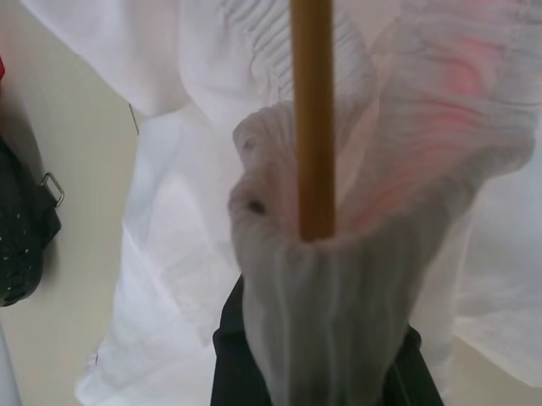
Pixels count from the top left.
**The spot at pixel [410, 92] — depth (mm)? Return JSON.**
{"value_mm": 122}

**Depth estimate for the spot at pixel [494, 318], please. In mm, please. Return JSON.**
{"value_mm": 146}

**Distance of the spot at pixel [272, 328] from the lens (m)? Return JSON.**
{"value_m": 0.064}

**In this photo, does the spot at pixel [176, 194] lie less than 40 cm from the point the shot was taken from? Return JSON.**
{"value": true}

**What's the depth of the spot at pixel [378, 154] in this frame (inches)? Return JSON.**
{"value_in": 4.8}

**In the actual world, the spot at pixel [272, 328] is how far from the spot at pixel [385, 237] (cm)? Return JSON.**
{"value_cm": 3.6}

